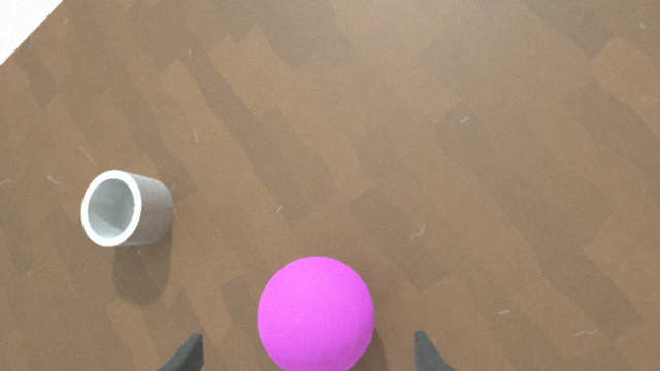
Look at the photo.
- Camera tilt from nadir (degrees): 20 deg
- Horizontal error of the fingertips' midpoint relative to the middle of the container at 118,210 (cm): 16cm
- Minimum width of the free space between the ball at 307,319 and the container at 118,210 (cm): 9cm
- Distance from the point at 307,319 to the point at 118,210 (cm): 17cm
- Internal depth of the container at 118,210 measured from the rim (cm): 2cm
